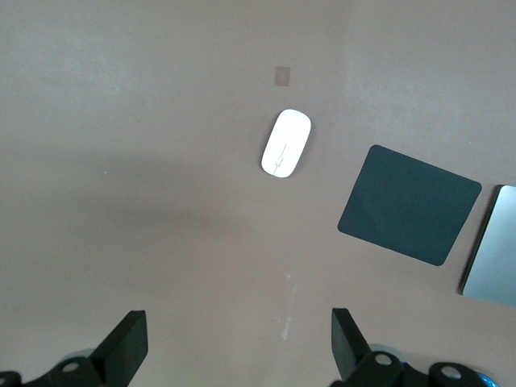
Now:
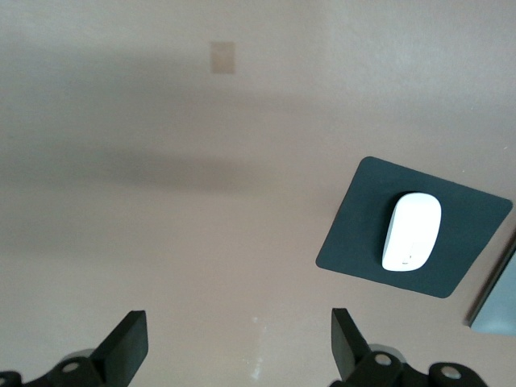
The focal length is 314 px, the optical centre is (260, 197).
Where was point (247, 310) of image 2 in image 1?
[283, 267]
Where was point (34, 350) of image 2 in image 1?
[108, 296]
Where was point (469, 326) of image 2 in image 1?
[461, 293]
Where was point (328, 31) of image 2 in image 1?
[348, 63]
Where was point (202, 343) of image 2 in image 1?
[243, 299]
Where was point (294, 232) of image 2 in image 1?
[322, 201]
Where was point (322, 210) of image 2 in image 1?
[343, 183]
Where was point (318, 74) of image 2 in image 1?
[341, 89]
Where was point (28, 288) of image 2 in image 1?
[118, 238]
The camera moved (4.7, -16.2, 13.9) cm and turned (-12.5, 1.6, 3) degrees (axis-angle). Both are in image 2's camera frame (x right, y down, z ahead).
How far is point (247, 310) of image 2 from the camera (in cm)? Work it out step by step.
Same point in image 1: (283, 267)
Lens distortion: small
With the camera's turn undone = (283, 267) rotated by (12.5, -1.6, -3) degrees = (275, 196)
Parallax in y = 196 - 310 = -114 px
Pixels from centre = 196 - 197 = -1 px
Depth = (focal length * move down - pixels from centre * move ahead) / parallax = (314 * (-16.2) - (-1) * 13.9) / (-114) = (-5086.8 - (-13.9)) / (-114) = -5072.9 / (-114) = 44.5 cm
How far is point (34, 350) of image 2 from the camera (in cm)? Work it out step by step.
Same point in image 1: (108, 296)
Lens distortion: small
With the camera's turn undone = (108, 296) rotated by (12.5, -1.6, -3) degrees = (108, 233)
Parallax in y = 233 - 350 = -117 px
Pixels from centre = 233 - 197 = 36 px
Depth = (focal length * move down - pixels from centre * move ahead) / parallax = (314 * (-16.2) - 36 * 13.9) / (-117) = (-5086.8 - 500.4) / (-117) = -5587.2 / (-117) = 47.8 cm
